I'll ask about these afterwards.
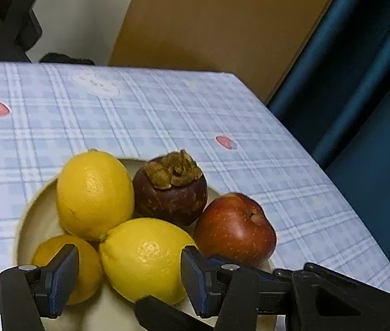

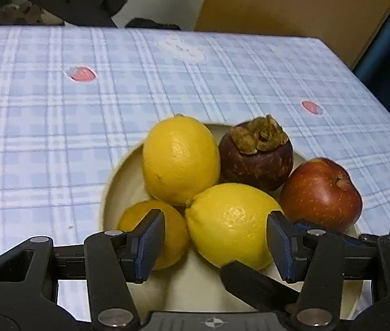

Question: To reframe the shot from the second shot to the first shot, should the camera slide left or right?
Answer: right

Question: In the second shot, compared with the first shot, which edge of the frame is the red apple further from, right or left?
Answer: left

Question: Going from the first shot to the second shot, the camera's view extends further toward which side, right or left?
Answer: left

